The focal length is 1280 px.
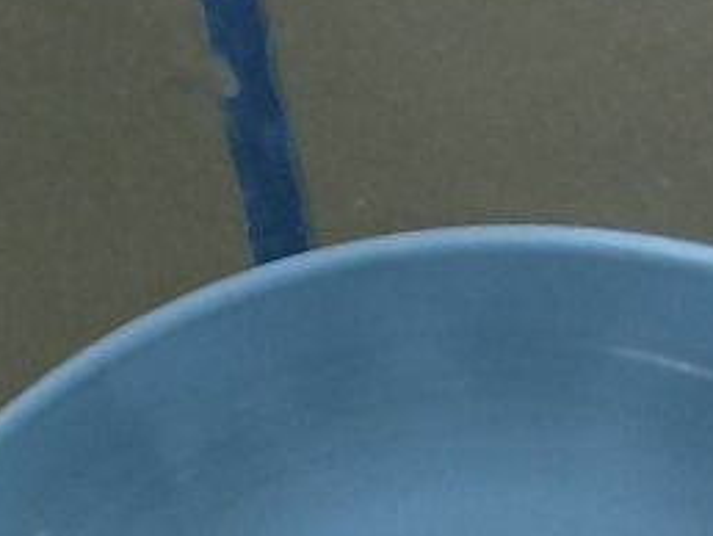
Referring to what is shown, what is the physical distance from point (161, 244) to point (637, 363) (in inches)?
2.92

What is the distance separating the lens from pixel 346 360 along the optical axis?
0.539 feet

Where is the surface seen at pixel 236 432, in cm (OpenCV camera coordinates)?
(-1.6, 2.2, 16.9)

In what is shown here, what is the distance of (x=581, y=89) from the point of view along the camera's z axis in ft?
0.599

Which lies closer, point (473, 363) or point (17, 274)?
point (473, 363)

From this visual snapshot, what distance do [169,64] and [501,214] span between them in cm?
5.6

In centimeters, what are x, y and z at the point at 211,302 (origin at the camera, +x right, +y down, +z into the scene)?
(-1.8, 0.4, 15.9)

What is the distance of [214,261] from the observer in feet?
0.623

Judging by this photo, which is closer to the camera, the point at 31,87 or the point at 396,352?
the point at 396,352

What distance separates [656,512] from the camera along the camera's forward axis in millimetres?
162

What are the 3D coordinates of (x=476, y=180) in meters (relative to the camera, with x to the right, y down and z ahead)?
(0.017, -0.012, 0.183)

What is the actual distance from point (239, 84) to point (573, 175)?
0.052 m

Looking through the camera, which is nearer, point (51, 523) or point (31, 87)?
point (51, 523)

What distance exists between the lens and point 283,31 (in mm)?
195

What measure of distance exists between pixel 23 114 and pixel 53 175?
0.011 m

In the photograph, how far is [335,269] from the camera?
0.157 m

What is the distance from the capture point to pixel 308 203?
188 mm

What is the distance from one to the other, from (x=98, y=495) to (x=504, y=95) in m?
0.080

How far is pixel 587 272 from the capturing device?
0.152m

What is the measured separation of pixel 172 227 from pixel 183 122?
16mm

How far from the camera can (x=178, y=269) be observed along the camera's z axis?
0.626ft
